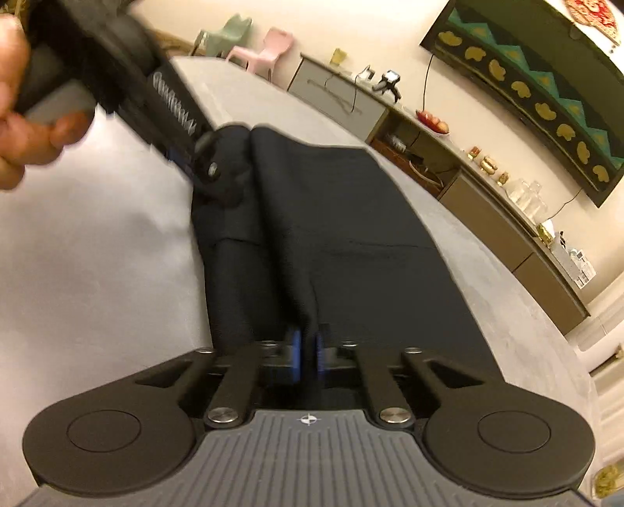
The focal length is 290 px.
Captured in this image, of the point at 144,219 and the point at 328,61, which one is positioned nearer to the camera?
the point at 144,219

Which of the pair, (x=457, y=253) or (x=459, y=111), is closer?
(x=457, y=253)

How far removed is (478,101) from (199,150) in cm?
177.2

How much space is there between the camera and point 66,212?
161 mm

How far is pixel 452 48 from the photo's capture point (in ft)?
3.79

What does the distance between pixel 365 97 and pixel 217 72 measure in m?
1.11

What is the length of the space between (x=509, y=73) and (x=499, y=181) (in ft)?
2.17

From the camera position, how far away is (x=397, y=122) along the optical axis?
153.8cm

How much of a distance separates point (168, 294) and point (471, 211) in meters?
1.50

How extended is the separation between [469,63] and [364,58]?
2.275ft

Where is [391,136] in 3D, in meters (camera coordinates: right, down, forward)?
(0.465, -0.739, 1.543)

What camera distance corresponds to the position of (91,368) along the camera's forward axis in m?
0.11

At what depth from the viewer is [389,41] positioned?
1387 millimetres

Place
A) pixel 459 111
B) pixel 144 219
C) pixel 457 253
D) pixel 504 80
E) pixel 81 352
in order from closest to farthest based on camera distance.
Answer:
pixel 81 352, pixel 144 219, pixel 457 253, pixel 504 80, pixel 459 111

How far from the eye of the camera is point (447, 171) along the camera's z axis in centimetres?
149.8

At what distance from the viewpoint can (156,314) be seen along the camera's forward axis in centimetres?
14.8

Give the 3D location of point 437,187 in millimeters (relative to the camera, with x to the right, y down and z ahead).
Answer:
(684, -410, 1440)

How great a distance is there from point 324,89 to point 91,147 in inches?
61.29

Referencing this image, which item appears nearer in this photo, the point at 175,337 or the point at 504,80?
the point at 175,337

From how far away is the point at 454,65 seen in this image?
3.973ft

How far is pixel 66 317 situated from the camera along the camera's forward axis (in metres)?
0.12

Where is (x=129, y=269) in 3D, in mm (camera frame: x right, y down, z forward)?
(-113, 4, 156)

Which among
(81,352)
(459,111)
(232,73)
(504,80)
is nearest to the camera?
(81,352)
